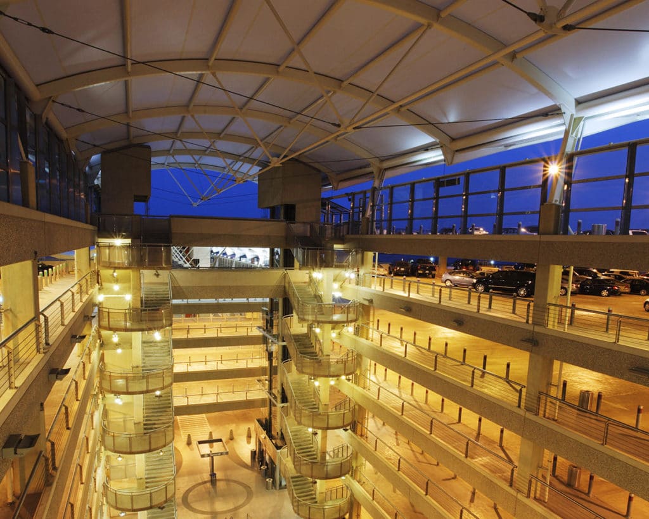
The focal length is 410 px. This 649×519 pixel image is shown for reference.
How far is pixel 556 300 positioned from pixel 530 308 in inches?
23.6

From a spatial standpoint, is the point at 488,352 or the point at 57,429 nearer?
the point at 57,429

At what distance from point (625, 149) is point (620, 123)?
2.93 meters

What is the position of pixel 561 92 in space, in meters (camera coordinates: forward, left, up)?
(10.16, -5.93, 4.16)

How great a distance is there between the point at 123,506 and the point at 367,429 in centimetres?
815

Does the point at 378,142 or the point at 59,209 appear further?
the point at 378,142

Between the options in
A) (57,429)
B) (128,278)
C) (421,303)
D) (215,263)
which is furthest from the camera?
(215,263)

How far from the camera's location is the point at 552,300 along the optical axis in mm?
9391

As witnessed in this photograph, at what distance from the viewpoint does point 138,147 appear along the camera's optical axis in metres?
18.9

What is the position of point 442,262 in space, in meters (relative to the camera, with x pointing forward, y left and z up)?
(28.34, -8.23, -0.18)

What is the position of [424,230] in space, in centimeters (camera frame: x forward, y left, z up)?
(1484, -366, 106)

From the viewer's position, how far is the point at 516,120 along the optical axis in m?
12.5

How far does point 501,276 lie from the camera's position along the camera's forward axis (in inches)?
692

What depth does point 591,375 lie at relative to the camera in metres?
15.1

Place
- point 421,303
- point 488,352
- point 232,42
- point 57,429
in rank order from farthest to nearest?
point 488,352
point 421,303
point 232,42
point 57,429

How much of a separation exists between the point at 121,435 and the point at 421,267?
1928cm

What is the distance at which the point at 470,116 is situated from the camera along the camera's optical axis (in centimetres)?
1288

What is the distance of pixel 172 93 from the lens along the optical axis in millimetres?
13586

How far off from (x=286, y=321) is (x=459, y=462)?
778 centimetres

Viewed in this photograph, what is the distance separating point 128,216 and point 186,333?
912 centimetres

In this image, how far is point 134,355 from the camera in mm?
14516

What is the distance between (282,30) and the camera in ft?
33.1

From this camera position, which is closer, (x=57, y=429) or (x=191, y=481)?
(x=57, y=429)
